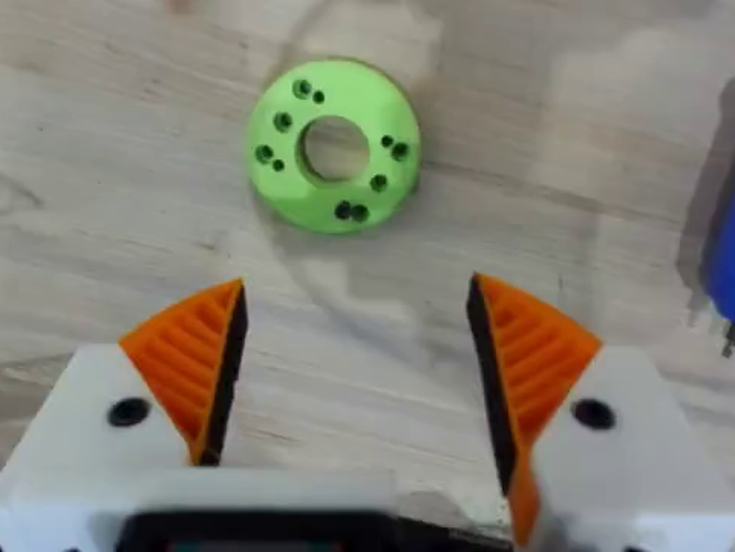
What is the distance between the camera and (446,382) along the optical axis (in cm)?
35.4

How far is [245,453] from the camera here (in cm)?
38.4

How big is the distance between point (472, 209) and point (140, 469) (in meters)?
0.228

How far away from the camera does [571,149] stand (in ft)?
0.969

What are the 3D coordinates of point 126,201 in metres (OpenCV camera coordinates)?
(-0.138, -0.043, 0.314)

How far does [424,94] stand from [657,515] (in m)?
0.241

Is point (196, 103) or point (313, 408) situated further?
point (313, 408)

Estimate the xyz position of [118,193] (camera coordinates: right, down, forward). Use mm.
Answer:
(-142, -47, 313)

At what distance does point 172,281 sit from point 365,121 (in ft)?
0.502

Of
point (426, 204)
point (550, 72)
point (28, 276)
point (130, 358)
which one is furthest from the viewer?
point (28, 276)

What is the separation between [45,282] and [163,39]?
167 mm

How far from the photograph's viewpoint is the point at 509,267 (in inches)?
12.66

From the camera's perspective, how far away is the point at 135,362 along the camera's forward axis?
0.533 feet

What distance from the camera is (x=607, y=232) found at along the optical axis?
1.023 feet

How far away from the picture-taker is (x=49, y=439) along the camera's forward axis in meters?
0.134

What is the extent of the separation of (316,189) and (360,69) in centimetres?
6.2

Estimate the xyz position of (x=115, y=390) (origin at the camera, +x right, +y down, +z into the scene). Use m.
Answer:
(-0.069, 0.031, 0.150)

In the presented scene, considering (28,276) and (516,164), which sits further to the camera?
(28,276)

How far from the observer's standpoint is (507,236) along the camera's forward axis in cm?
31.5

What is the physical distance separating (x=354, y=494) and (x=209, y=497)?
31mm

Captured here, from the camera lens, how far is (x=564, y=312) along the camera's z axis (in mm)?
332

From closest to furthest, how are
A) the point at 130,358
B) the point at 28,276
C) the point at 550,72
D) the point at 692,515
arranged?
1. the point at 692,515
2. the point at 130,358
3. the point at 550,72
4. the point at 28,276
